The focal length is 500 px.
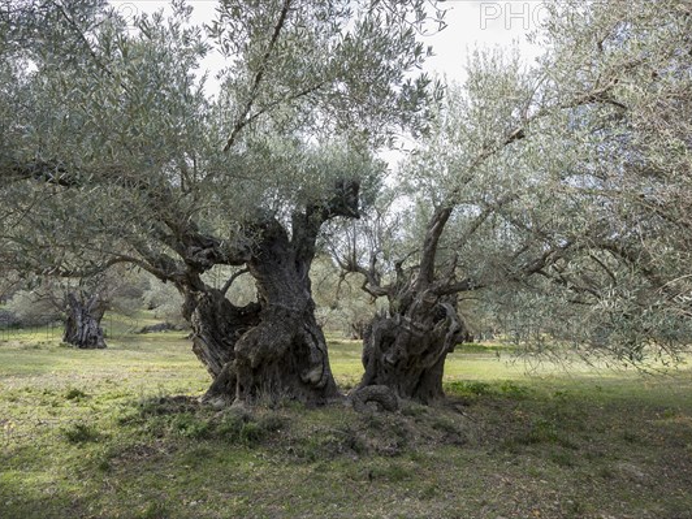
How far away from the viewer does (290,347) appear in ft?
37.9

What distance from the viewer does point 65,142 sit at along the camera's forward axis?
5.19 m

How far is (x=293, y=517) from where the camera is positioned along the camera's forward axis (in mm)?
6529

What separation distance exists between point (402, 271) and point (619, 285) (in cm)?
894

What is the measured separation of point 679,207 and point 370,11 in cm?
474

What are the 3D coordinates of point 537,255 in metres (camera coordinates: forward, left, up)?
(9.90, -3.77, 0.08)

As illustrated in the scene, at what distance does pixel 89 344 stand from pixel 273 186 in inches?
1132

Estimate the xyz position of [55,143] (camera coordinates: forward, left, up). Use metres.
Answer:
(5.15, 2.96, 1.18)

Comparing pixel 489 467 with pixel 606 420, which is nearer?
pixel 489 467

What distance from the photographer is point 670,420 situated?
1343 centimetres

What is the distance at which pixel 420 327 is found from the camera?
40.4 ft

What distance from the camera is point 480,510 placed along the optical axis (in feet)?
22.5

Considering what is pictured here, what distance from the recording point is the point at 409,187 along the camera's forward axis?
1516 centimetres

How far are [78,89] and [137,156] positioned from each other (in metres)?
0.88

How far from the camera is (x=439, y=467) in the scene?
8480 mm

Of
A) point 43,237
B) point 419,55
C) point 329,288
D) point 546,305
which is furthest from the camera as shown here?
point 329,288

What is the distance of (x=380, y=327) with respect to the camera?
42.0ft

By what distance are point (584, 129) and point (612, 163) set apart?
0.65 metres

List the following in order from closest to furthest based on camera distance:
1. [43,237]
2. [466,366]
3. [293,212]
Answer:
[43,237] → [293,212] → [466,366]

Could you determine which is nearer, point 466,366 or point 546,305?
point 546,305

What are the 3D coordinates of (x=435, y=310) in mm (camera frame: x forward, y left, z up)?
(12651, -2235, -1272)

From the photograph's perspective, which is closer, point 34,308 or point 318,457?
point 318,457

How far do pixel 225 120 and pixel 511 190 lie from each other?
4.95 m
